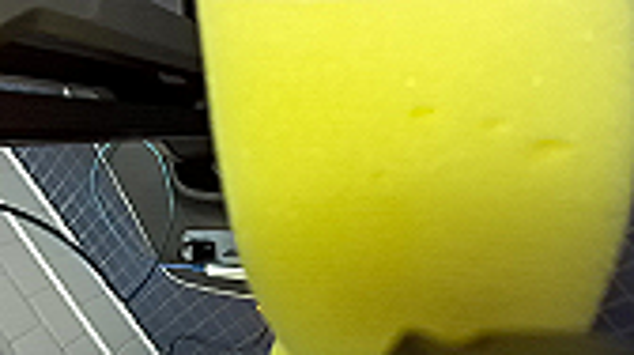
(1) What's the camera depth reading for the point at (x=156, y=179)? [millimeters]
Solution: By my estimate, the point at (x=156, y=179) is 470 millimeters from the camera.
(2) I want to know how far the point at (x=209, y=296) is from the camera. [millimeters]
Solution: Measured from the camera, the point at (x=209, y=296) is 484 millimeters away.
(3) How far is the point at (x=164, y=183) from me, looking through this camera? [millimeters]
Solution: The range from the camera to the point at (x=164, y=183) is 467 millimeters.
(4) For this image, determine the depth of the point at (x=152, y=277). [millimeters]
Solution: The point at (x=152, y=277) sits 519 millimeters from the camera.
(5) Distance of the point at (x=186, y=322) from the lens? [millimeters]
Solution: The estimated depth of the point at (x=186, y=322) from the camera is 509 millimeters.
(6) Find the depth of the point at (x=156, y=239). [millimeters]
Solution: The point at (x=156, y=239) lies at roughly 489 millimeters from the camera.
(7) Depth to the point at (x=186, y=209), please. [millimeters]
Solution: The z-distance from the camera to the point at (x=186, y=209) is 460 millimeters.
